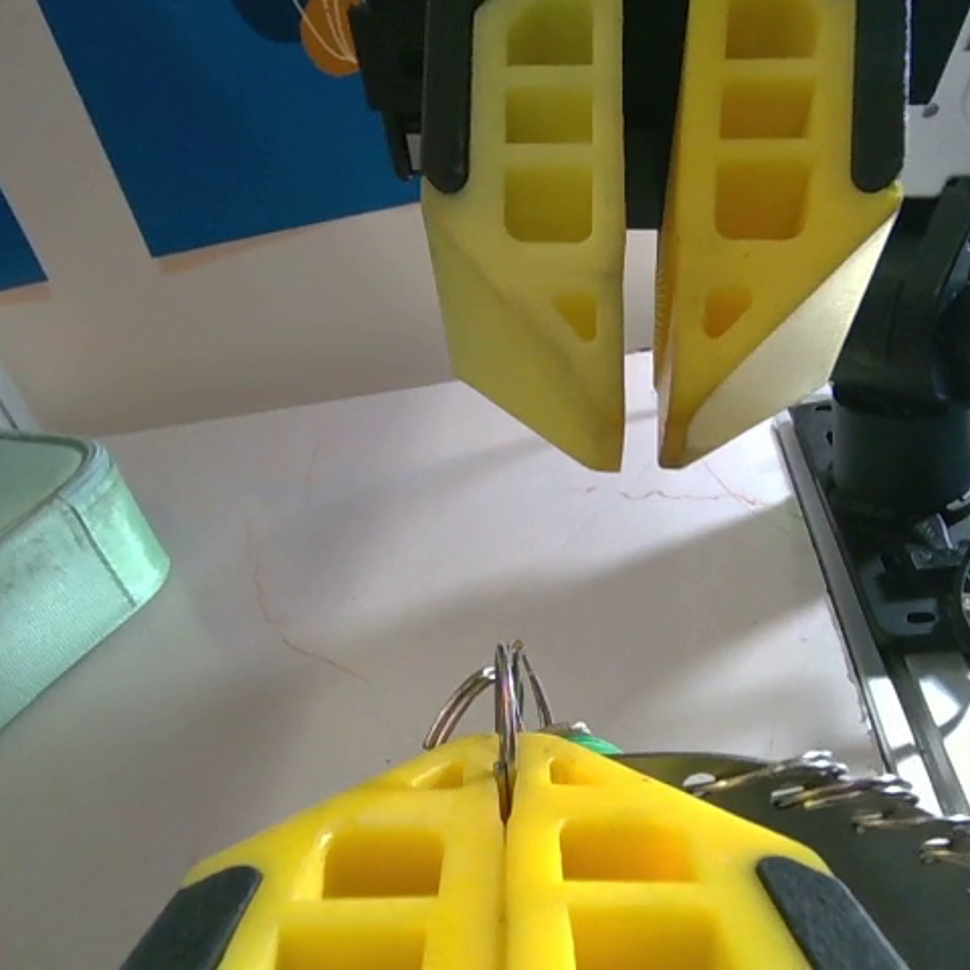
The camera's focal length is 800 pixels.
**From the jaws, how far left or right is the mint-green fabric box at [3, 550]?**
left: 25.1 centimeters

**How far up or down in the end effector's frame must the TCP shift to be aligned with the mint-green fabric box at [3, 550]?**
down: 12.9 centimeters

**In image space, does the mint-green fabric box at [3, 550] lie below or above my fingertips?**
above

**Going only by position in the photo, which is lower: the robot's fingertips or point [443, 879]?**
point [443, 879]

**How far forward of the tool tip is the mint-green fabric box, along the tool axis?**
27.1 centimeters

